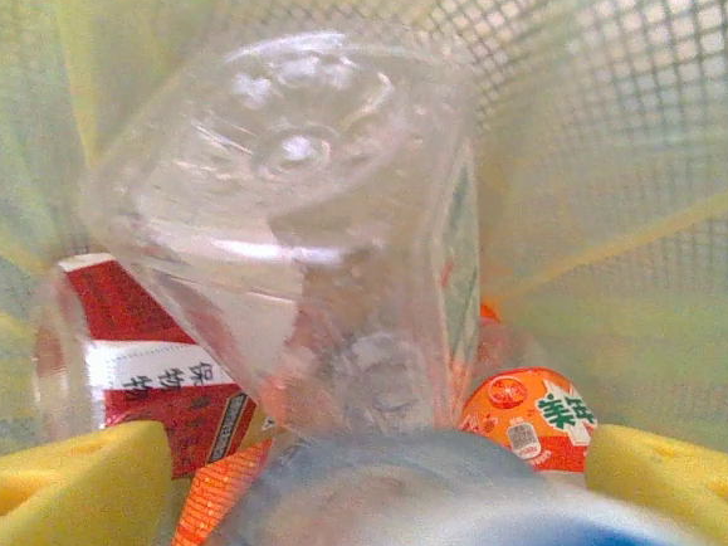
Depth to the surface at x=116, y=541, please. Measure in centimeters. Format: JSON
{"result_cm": 7.8}
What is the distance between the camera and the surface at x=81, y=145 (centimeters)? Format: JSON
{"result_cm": 11.9}
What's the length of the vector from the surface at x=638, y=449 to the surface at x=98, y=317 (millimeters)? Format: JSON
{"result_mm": 115}
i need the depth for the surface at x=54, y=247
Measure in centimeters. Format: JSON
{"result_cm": 14.4}
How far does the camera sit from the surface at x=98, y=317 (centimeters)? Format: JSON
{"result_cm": 11.8}
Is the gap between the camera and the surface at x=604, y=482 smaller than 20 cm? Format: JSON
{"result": true}
